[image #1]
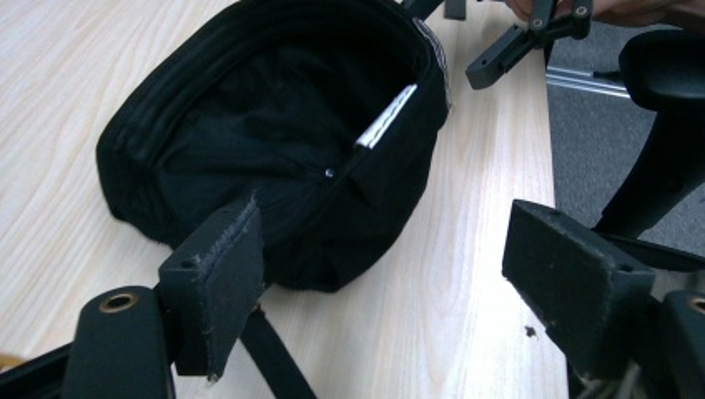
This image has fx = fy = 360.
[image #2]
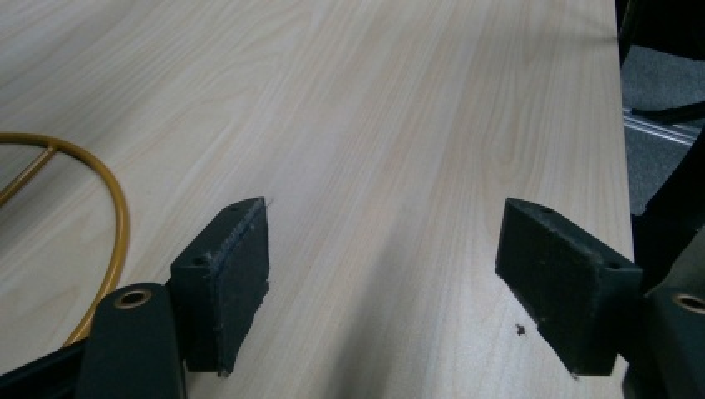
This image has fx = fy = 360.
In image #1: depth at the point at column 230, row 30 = 25.0 cm
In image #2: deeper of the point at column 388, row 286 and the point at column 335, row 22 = the point at column 335, row 22
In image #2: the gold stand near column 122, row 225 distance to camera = 16.9 cm
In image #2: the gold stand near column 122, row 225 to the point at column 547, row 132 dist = 24.4 cm
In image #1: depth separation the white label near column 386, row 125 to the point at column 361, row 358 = 5.1 cm
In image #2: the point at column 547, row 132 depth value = 22.6 cm
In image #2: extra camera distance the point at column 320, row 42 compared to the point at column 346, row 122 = 4.2 cm
